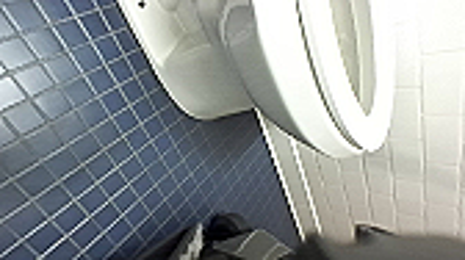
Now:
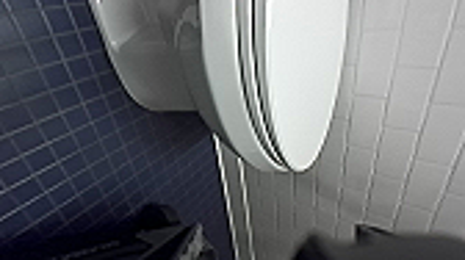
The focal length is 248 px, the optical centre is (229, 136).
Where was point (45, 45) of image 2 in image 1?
[101, 75]
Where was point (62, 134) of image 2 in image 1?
[127, 156]
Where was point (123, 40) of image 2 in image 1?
[165, 55]
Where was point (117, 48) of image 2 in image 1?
[162, 64]
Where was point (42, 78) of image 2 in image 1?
[103, 106]
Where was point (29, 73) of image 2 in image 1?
[91, 103]
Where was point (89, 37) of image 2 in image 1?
[136, 59]
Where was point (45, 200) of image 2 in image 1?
[123, 222]
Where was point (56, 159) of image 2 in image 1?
[126, 181]
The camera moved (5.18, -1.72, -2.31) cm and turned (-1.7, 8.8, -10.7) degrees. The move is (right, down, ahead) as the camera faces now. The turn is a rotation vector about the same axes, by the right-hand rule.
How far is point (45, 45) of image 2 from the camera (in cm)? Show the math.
Match in image 1: (101, 75)
Lens distortion: small
With the camera's turn undone = (101, 75) rotated by (1.7, -8.8, 10.7) degrees = (63, 32)
Shift in x = 63 - 45 = 18 px
Pixels from centre = 63 - 229 = -166 px
Depth = (focal length * move right - pixels from centre * move ahead) / shift = (248 * 5.18 - (-166) * (-2.31)) / 18 = (1284.64 - 383.46) / 18 = 901.18 / 18 = 50.1 cm
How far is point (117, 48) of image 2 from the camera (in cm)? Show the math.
Match in image 1: (162, 64)
Lens distortion: small
With the camera's turn undone = (162, 64) rotated by (1.7, -8.8, 10.7) degrees = (135, 36)
Shift in x = 135 - 117 = 18 px
Pixels from centre = 135 - 229 = -94 px
Depth = (focal length * move right - pixels from centre * move ahead) / shift = (248 * 5.18 - (-94) * (-2.31)) / 18 = (1284.64 - 217.14) / 18 = 1067.5 / 18 = 59.3 cm
